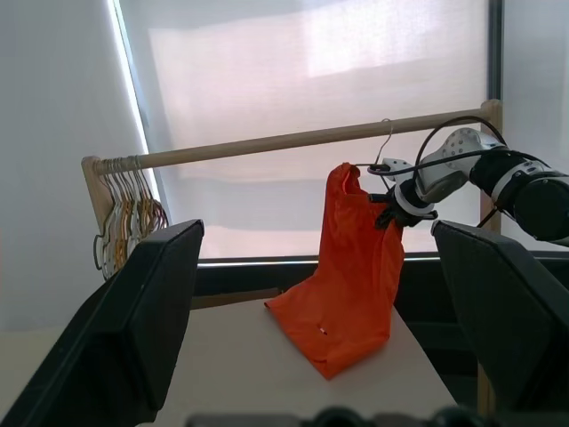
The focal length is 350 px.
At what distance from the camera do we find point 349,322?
0.610 metres

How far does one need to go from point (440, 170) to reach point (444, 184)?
0.020 meters

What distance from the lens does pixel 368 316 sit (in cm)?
60.5

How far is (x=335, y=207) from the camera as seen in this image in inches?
26.37

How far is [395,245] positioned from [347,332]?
0.168 m

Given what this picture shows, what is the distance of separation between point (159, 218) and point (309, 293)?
1.281ft

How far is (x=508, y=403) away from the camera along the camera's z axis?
72 millimetres

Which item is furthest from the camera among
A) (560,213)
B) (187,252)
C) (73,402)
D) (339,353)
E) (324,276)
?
(324,276)

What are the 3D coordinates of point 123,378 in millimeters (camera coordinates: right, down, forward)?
(-31, 32, 66)

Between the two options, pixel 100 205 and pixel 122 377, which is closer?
pixel 122 377

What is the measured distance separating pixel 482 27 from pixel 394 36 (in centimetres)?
24.5

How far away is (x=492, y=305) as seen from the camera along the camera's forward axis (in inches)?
3.10

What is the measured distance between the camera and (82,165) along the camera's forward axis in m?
0.742

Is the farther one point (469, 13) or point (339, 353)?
point (469, 13)

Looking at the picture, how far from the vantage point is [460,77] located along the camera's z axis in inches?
42.16

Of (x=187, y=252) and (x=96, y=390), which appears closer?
(x=96, y=390)

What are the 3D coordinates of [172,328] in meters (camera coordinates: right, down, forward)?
(-0.025, 0.026, 0.078)

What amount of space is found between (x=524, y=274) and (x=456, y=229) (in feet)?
0.088

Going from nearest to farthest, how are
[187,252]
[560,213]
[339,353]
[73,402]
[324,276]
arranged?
[73,402]
[187,252]
[560,213]
[339,353]
[324,276]

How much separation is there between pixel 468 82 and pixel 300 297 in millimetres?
864

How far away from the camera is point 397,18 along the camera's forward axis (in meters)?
1.057

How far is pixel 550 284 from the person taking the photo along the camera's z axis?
2.64 inches

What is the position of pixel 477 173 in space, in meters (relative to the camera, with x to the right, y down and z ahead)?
(0.232, -0.048, 0.417)
